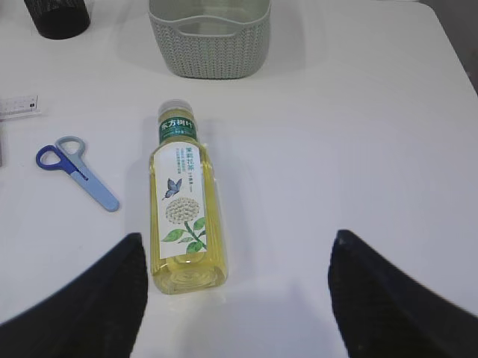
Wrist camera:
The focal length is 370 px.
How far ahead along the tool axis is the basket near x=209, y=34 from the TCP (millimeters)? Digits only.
362

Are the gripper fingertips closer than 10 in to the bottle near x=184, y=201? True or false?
true

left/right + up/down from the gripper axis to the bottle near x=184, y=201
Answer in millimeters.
42 left; 86 down

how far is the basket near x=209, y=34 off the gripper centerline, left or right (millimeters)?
26 left

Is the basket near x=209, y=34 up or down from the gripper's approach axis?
up

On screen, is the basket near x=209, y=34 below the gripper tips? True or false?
false

